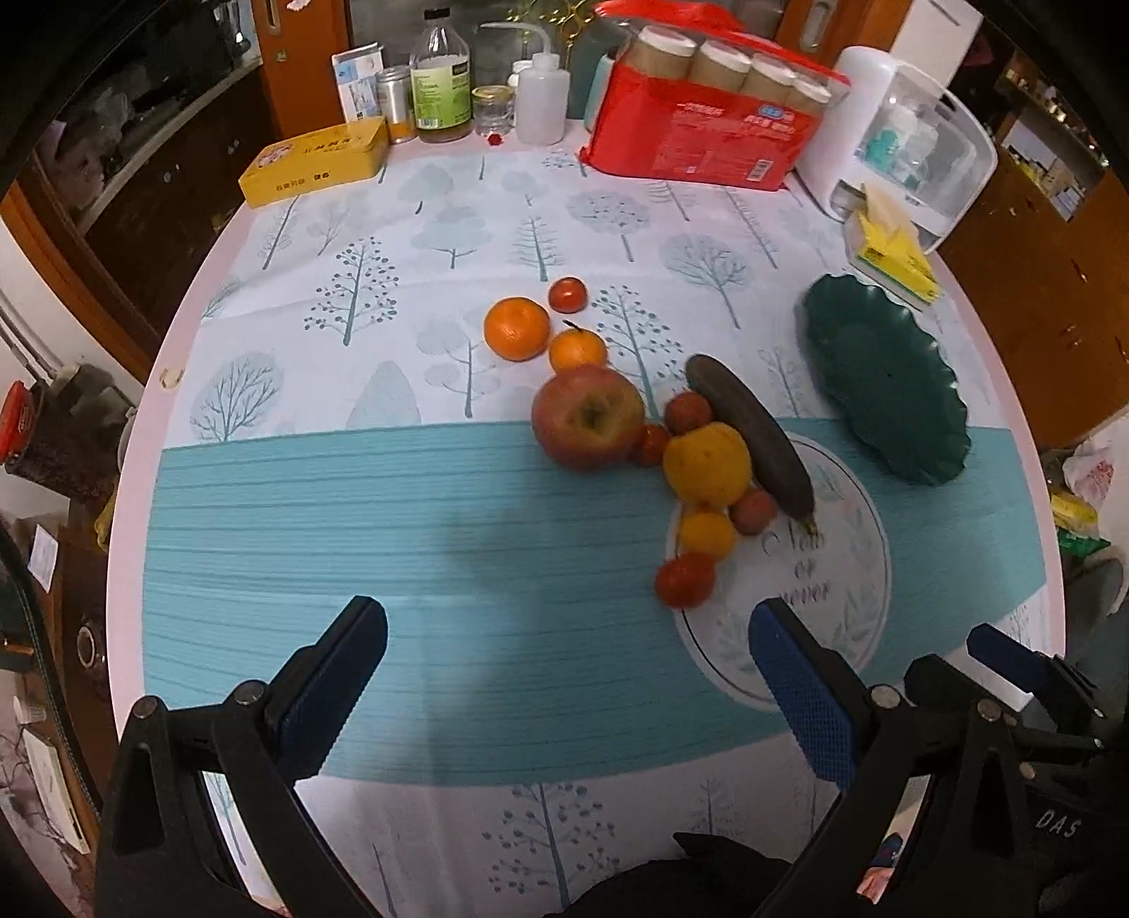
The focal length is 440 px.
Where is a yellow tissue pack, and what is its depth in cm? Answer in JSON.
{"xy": [339, 154], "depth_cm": 34.5}
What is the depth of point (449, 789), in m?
0.204
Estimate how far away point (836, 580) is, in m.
0.272
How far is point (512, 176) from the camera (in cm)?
39.8
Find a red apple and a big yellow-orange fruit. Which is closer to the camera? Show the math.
Red apple: pixel (586, 419), depth ≈ 23.8 cm
Big yellow-orange fruit: pixel (515, 326), depth ≈ 27.7 cm
Depths: 23.8 < 27.7
Answer: red apple
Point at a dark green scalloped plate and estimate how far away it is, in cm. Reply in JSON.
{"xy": [872, 358], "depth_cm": 34.7}
